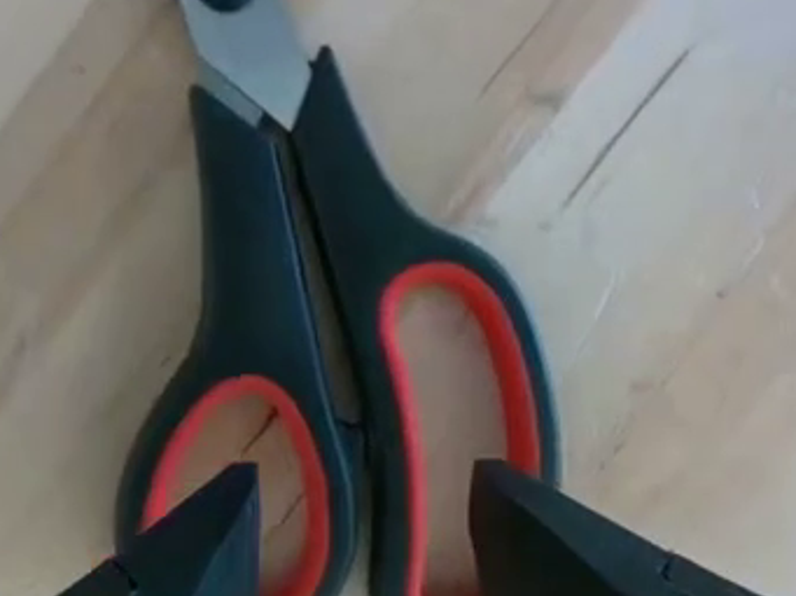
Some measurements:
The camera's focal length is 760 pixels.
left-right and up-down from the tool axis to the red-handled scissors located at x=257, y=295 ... 1.9 cm to the left, 2.5 cm up
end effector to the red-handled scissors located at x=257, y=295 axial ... 1.9 cm
